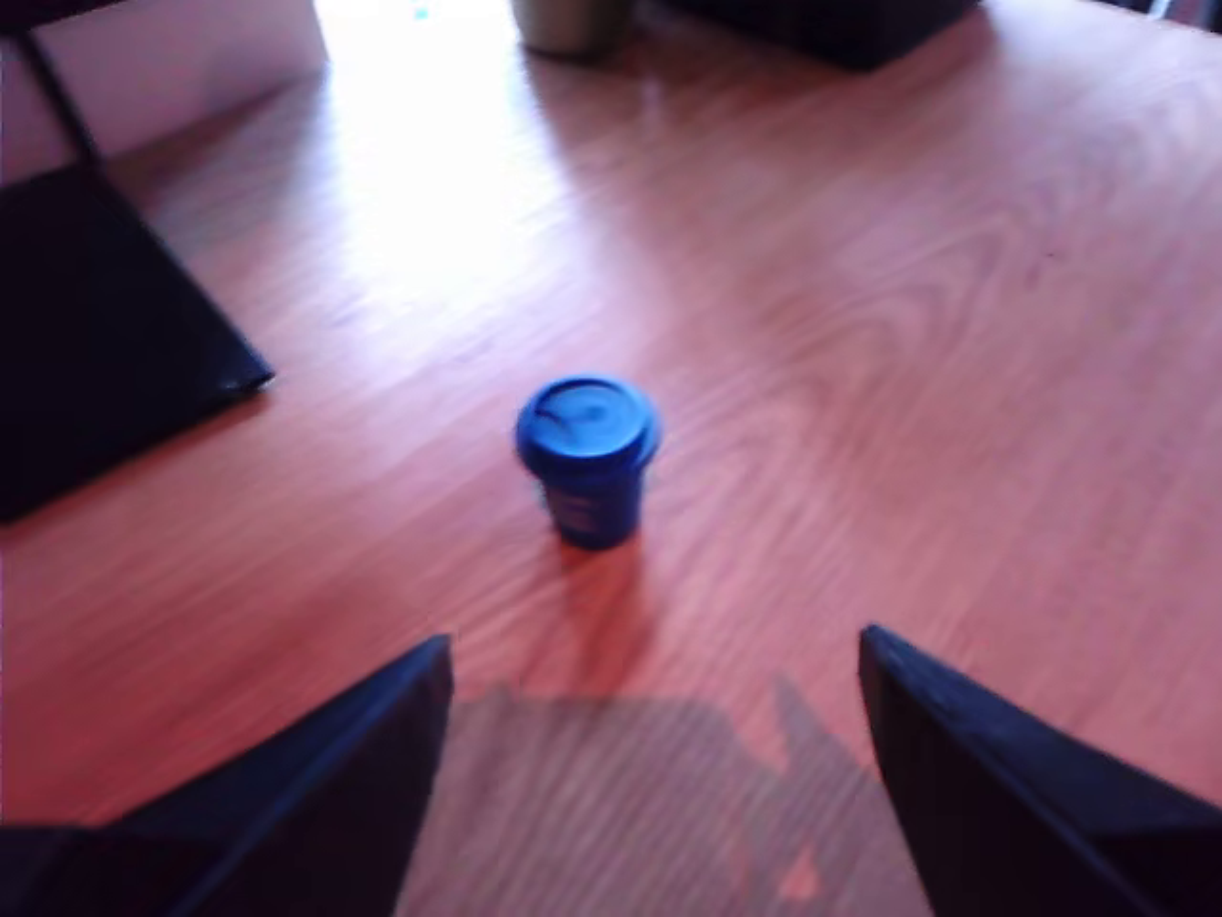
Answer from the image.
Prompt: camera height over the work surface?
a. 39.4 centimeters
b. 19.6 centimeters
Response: b

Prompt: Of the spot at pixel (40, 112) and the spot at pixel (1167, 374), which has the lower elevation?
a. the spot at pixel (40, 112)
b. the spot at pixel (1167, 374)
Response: b

